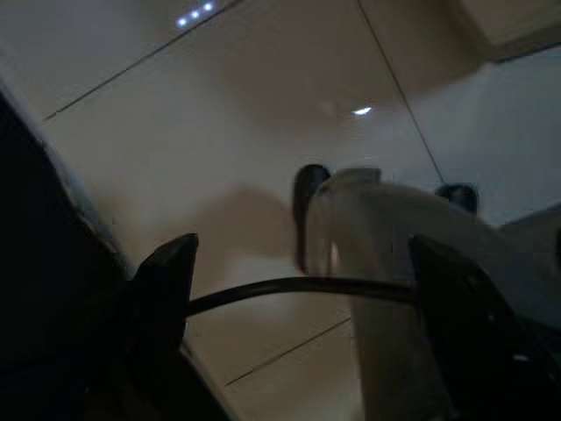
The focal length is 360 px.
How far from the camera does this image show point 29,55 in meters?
0.549

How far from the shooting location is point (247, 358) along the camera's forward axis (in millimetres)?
652

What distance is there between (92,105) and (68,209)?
17.2 centimetres

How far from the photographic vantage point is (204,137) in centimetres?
58.3

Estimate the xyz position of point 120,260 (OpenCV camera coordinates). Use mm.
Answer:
(-276, 93, 602)

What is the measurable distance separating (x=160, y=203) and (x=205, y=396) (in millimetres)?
377

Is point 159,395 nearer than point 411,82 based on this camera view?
Yes

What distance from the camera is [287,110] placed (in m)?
0.575

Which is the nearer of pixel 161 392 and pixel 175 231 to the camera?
pixel 161 392

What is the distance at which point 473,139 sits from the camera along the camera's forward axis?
58.9cm

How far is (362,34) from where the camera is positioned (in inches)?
21.91

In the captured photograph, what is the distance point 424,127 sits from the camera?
1.914 feet

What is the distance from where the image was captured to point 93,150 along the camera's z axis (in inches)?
22.78

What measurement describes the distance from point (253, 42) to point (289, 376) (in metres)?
0.588

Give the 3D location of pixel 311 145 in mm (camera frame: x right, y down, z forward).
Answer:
(46, -100, 586)

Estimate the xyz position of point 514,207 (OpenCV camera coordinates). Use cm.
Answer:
(38.9, 0.2, 59.9)

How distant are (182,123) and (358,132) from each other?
28.4cm

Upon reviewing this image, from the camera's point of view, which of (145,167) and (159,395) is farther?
(145,167)

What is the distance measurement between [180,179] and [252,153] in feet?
0.421

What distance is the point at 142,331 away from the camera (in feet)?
0.237

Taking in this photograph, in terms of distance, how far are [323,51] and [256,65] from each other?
10.7 cm
